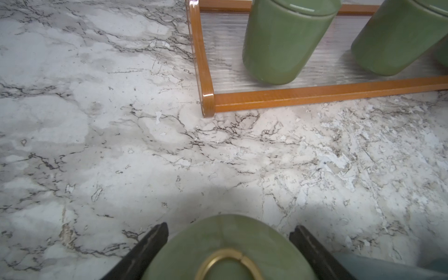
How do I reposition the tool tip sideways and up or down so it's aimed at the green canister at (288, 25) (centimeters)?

Right 5.0 cm / up 11.0 cm.

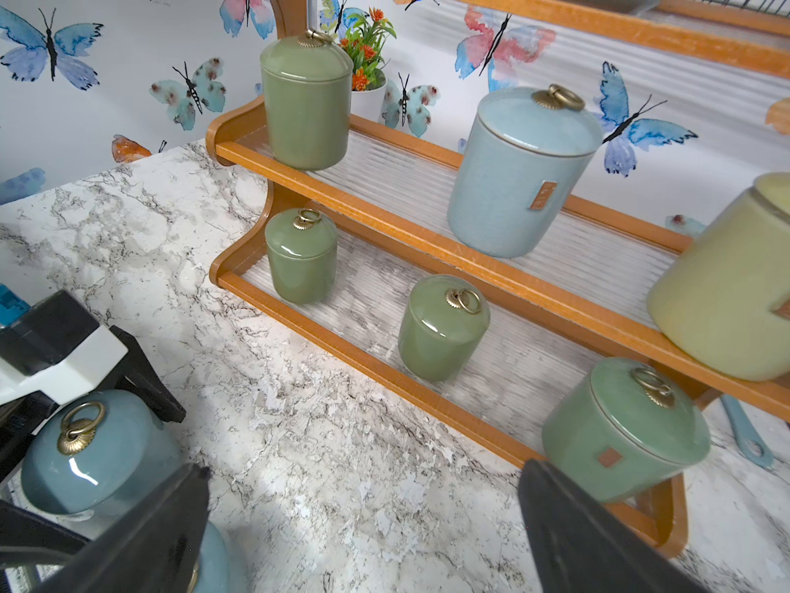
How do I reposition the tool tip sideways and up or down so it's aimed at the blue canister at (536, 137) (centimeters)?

Right 10.5 cm / up 7.8 cm.

